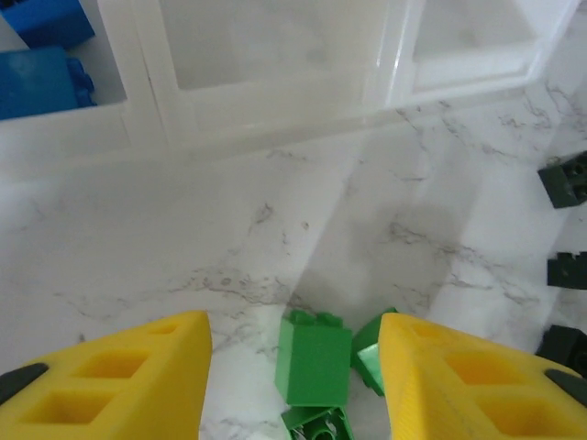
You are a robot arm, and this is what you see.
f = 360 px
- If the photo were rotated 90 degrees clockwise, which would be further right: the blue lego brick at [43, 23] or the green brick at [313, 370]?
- the blue lego brick
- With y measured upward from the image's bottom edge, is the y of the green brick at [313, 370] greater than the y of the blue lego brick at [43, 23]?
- no
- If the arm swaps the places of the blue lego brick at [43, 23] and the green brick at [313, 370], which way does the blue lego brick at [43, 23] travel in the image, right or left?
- right
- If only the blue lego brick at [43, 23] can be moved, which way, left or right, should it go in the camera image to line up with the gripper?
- right
